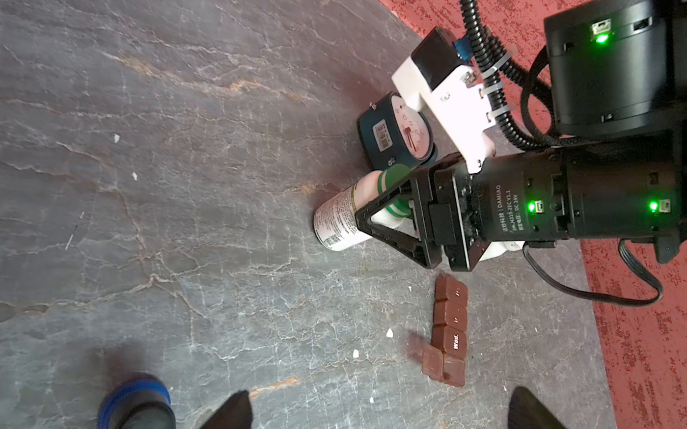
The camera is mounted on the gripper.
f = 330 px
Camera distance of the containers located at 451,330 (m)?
0.376 metres.
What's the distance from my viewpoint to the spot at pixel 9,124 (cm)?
I'd say 23.6 centimetres.
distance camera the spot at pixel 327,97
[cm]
Close to 40.1 centimetres.
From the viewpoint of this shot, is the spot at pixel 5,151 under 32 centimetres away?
Yes
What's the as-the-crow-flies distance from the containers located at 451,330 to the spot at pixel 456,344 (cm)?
They're about 1.7 centimetres apart.
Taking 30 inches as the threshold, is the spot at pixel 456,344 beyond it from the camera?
No
